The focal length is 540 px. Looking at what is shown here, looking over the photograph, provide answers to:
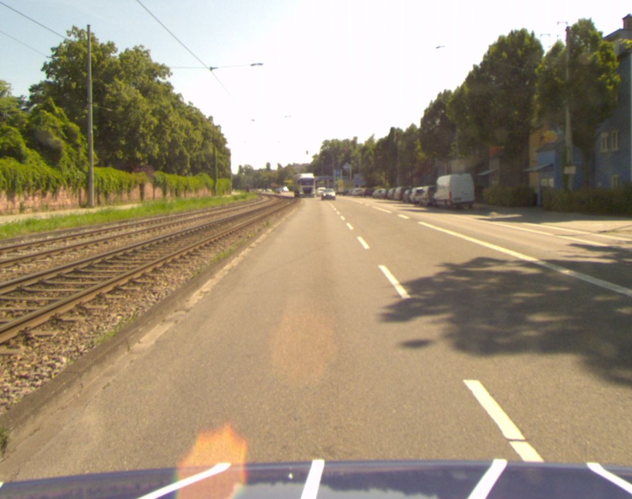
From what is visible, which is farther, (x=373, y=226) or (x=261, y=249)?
(x=373, y=226)

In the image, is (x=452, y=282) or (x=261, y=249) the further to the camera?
(x=261, y=249)

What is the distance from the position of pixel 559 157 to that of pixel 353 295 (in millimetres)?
31156

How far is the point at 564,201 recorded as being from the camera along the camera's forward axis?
3046cm

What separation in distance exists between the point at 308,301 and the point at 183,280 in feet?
9.97

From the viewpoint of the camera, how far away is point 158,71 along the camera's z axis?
59.9 meters

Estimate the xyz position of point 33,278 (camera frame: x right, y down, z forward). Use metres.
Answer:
(-5.28, 0.51, 10.23)

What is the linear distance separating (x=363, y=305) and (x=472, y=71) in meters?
39.0

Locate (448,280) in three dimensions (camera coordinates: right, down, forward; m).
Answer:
(2.25, 0.50, 9.22)

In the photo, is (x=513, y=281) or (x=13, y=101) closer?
(x=513, y=281)

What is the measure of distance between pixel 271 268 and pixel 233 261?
109 cm

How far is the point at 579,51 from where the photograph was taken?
94.8 ft

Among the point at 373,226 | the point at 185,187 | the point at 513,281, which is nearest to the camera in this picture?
the point at 513,281

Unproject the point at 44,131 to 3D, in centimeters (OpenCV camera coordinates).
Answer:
(-1507, -659, 2941)

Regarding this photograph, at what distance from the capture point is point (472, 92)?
41.7 m

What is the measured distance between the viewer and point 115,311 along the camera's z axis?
7559 mm

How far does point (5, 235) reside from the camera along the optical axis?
605 inches

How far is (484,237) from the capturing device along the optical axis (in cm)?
1653

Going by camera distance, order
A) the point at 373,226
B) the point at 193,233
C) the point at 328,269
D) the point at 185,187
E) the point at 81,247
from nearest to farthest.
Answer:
the point at 328,269
the point at 81,247
the point at 193,233
the point at 373,226
the point at 185,187

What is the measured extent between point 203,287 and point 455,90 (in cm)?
4962

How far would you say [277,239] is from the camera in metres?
16.6

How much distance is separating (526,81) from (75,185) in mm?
31486

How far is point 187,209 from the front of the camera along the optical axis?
34.3 meters
